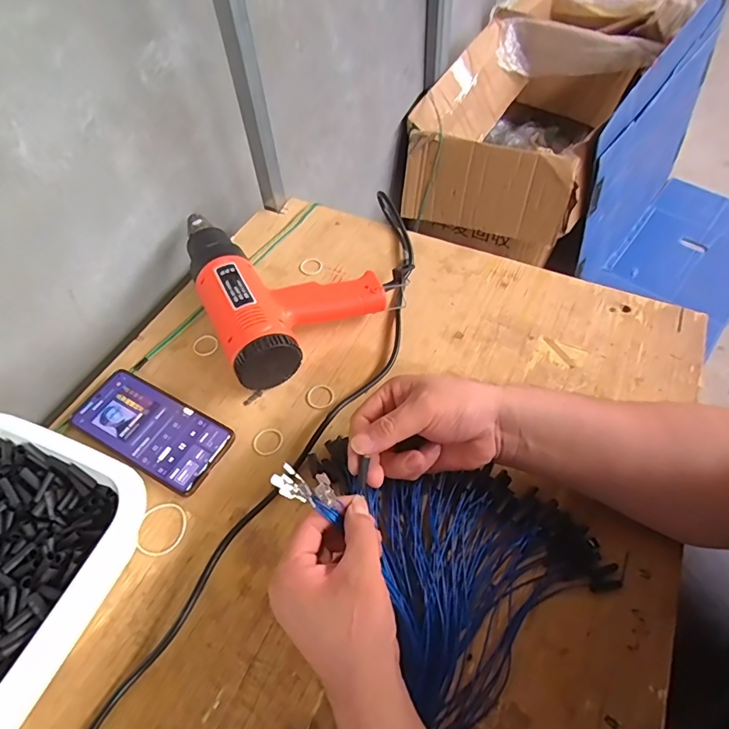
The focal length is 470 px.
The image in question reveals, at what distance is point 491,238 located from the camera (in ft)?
4.423

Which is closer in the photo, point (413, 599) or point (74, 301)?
point (413, 599)

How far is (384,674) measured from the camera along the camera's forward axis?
0.295 metres

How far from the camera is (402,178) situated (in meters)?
1.296

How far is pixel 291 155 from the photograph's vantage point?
34.22 inches

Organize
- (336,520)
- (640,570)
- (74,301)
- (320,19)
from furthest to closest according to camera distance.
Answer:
(320,19)
(74,301)
(640,570)
(336,520)

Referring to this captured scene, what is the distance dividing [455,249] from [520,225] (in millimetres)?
733

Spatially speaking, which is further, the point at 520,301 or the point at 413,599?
the point at 520,301

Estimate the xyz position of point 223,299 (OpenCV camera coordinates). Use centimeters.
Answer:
(-15.0, -6.9, 49.9)

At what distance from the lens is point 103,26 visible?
486 millimetres

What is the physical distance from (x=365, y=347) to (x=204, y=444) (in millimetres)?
204

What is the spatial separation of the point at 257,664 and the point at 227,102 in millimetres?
691

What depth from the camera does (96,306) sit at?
567 millimetres

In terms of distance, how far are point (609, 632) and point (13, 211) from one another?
25.59 inches

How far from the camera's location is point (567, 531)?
1.336 feet

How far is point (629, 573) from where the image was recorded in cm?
39.1

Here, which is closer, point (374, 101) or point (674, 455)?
point (674, 455)

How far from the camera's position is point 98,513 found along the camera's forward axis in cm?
38.0

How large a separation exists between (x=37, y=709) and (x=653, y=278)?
182.4cm

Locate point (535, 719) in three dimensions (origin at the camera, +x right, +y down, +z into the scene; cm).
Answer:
(12.4, 25.8, 34.1)

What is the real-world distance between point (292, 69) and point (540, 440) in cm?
74.3

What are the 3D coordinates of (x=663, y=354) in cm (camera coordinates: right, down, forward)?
(32.9, -1.1, 51.7)

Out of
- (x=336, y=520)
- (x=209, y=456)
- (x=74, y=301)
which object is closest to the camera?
(x=336, y=520)
